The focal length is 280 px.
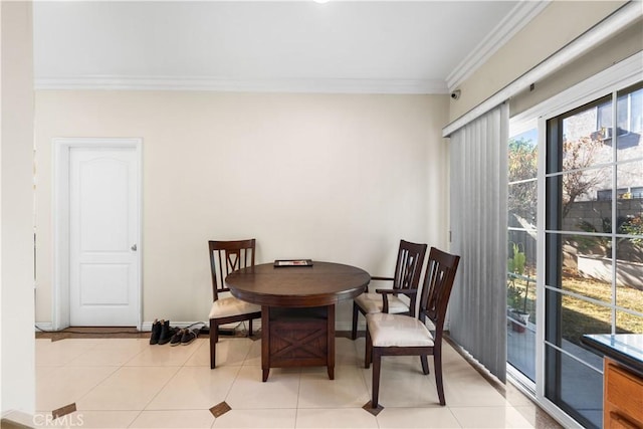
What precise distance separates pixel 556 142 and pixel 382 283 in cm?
196

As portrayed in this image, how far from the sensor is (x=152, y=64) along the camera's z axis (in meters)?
2.71

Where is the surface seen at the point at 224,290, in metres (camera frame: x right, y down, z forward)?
(-0.92, 0.73, 2.66)

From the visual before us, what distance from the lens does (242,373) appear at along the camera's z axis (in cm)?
229

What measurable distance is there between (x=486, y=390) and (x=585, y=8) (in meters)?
2.52

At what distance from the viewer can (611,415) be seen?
36.6 inches

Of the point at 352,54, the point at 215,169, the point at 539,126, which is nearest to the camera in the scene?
the point at 539,126

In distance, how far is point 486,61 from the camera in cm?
241

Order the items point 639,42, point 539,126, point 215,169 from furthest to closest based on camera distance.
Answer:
point 215,169 → point 539,126 → point 639,42

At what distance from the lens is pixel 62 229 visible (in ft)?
10.0

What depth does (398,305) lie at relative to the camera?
2502mm

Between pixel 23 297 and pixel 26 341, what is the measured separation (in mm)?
116

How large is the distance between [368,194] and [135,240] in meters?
2.65

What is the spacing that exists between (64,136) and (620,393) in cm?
452

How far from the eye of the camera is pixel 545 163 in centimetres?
197

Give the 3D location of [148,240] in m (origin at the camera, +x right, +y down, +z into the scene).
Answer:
(-1.89, 0.28, 3.04)

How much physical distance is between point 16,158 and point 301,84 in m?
2.72

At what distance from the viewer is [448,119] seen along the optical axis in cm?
310

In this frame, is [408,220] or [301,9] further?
[408,220]

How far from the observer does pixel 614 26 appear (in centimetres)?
131

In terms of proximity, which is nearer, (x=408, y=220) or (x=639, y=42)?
(x=639, y=42)

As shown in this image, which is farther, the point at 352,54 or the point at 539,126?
the point at 352,54

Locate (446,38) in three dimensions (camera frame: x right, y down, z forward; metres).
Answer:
(1.03, -1.44, 2.29)
